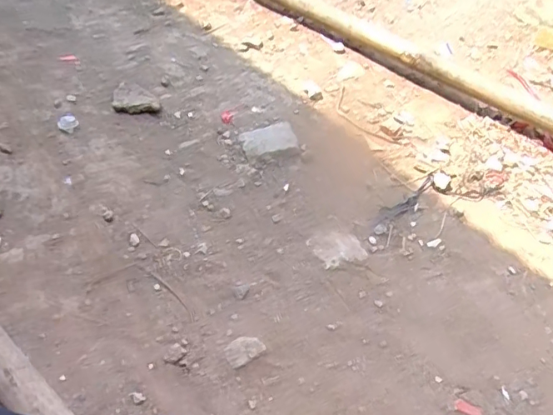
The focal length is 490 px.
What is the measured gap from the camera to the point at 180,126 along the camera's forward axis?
1.20 meters

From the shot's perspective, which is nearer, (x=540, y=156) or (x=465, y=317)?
(x=465, y=317)

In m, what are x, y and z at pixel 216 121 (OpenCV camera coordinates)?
(-0.148, -0.214, 1.227)

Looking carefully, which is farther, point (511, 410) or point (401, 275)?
point (401, 275)

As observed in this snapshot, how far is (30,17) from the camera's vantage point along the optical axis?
1.41m

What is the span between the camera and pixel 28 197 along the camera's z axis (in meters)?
1.02

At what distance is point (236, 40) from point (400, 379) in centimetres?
104.8

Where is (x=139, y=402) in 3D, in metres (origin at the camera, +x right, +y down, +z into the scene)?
(-0.218, 0.309, 0.786)

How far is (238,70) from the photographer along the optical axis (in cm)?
138.5

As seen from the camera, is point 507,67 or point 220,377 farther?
point 507,67

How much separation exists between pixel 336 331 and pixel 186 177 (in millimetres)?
473

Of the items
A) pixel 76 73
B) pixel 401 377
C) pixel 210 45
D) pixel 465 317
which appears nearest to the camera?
pixel 401 377

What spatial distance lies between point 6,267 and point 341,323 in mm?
632

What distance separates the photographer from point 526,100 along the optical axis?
4.151ft

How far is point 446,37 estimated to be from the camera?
1578 millimetres

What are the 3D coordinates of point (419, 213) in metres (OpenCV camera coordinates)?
(0.319, 0.014, 1.105)

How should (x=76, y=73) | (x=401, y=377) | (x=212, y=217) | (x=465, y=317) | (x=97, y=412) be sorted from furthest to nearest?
(x=76, y=73) > (x=212, y=217) > (x=465, y=317) > (x=401, y=377) > (x=97, y=412)

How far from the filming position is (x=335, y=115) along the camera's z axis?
129.2cm

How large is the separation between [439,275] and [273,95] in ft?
2.05

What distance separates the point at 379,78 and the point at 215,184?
0.62 m

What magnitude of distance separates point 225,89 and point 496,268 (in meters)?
0.79

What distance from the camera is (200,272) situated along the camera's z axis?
96.3cm

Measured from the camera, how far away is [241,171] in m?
1.13
